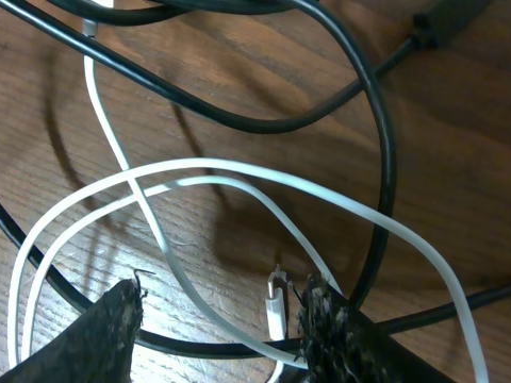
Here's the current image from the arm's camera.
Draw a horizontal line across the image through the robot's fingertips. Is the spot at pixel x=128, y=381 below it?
yep

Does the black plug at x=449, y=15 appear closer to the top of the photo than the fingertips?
yep

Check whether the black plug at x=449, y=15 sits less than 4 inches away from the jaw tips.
nope

